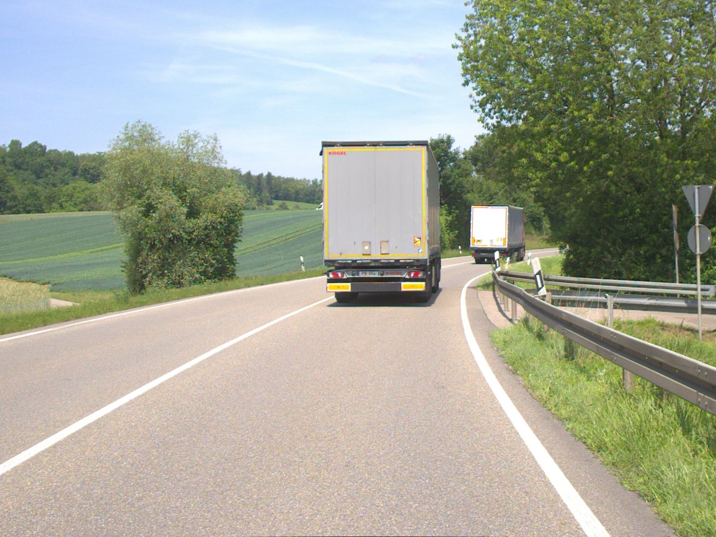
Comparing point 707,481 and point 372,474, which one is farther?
point 372,474

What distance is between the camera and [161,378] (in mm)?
17482

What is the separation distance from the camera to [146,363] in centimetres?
1983

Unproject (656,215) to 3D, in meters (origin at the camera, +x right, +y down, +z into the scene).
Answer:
(9.64, -1.71, 49.45)

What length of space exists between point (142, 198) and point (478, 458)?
66.9 metres

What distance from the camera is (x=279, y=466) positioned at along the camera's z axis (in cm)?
1062

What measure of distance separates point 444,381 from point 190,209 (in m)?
57.9

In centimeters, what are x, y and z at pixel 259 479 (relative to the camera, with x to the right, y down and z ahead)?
(-64, 137, 1002)

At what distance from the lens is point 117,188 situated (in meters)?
79.4

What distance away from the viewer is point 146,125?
78.5m

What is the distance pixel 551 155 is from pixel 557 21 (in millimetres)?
4076

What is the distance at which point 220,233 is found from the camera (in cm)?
7735

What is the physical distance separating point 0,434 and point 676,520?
6.10m

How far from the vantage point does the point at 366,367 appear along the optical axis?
62.7ft

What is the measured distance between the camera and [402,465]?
10.7m

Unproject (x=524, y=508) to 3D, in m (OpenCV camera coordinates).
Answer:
(0.97, 1.39, 8.95)

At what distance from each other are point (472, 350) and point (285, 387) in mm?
6516

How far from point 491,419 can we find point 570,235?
38.0 m

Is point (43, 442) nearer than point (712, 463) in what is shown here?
No

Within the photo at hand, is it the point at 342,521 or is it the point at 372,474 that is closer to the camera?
the point at 342,521

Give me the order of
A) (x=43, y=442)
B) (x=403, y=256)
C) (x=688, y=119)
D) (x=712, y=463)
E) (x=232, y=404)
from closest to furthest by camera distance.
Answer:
(x=712, y=463), (x=43, y=442), (x=232, y=404), (x=403, y=256), (x=688, y=119)

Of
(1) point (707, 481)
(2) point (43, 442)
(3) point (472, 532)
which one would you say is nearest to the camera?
(3) point (472, 532)

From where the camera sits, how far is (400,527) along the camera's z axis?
835cm
